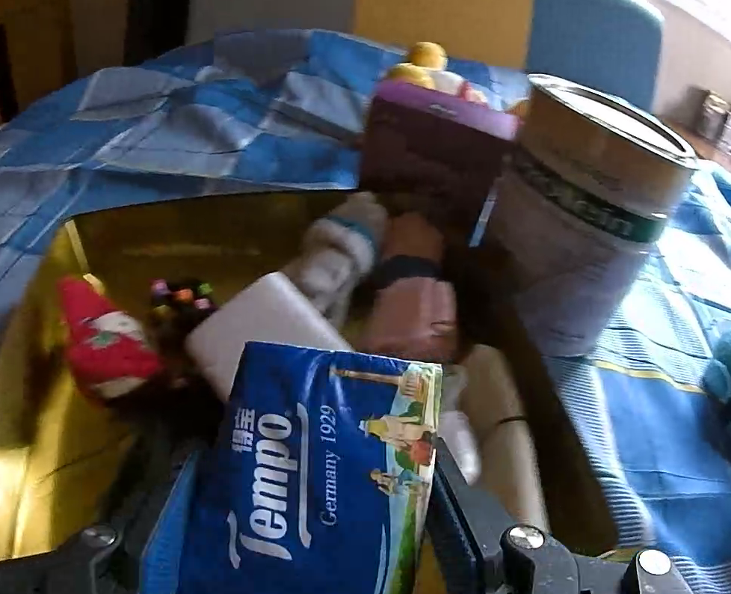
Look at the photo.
What's the camera's distance to the rolled striped sock seen at (344, 252) in meters? Tell me briefly.
Depth: 0.280 metres.
Estimate depth: the purple box seen at (434, 155). Answer in meters. Tell me briefly.
I'd estimate 0.316 metres.
Which one is closer up, the large tin seen at (591, 222) or the gold tray seen at (31, 446)? Tell me briefly.
I'd say the gold tray.
Camera distance of the white block seen at (255, 319) in meters? Tell me briefly.
It's about 0.206 metres away.
point (657, 478) or point (250, 514) nearer to camera
Tell me briefly.
It looks like point (250, 514) is nearer.
Distance of point (527, 548) from the lens in meters? Tell me briefly.
Somewhere near 0.072 metres.
Find the distance between the large tin seen at (591, 222) and point (250, 514). Answer in meters. Tell me briefly.
Straight line: 0.239 metres.
